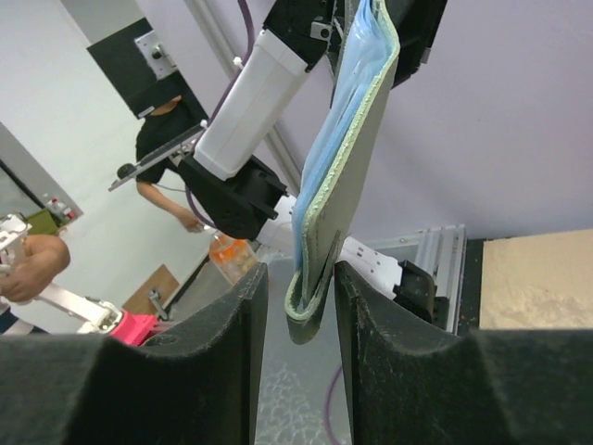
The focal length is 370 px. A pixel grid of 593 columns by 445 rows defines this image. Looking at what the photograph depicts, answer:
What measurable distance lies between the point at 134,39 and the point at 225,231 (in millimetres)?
861

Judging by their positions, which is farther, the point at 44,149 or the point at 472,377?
the point at 44,149

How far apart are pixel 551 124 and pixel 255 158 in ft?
1.521

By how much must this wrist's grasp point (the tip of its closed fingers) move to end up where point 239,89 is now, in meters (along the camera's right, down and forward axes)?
(-0.061, -0.152, 0.209)

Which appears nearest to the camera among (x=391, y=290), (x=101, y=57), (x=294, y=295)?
(x=294, y=295)

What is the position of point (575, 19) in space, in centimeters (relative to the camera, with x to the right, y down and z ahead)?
(36.0, -27.3, 47.5)

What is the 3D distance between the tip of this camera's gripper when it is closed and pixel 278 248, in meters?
0.345

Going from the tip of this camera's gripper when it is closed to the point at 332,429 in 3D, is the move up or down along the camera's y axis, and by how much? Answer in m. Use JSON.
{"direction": "down", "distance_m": 0.281}

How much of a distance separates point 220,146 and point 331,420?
42.5cm

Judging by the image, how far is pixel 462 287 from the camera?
63.6cm

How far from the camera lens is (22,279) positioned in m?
0.852

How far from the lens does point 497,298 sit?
58.3cm

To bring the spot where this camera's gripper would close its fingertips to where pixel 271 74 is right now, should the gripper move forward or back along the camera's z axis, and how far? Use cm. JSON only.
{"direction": "forward", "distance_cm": 19.0}

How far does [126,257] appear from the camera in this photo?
2596mm

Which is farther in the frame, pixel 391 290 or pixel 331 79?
pixel 331 79

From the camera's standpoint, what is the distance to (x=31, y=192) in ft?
7.470

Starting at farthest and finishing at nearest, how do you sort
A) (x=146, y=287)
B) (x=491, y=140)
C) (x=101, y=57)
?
(x=146, y=287) → (x=101, y=57) → (x=491, y=140)

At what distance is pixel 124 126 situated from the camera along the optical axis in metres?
2.668

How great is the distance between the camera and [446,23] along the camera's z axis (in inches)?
20.92

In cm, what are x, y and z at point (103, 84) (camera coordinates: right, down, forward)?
(-142.7, -102.0, 257.6)

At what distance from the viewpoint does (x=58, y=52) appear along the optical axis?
2375mm

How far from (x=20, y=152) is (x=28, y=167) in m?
0.094

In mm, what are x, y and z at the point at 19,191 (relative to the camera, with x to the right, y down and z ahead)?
(-1796, -228, 2281)

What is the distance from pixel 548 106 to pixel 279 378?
63.1 centimetres

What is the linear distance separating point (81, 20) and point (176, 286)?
1995 millimetres

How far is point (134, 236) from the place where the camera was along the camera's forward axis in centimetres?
265.9

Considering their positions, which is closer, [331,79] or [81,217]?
[331,79]
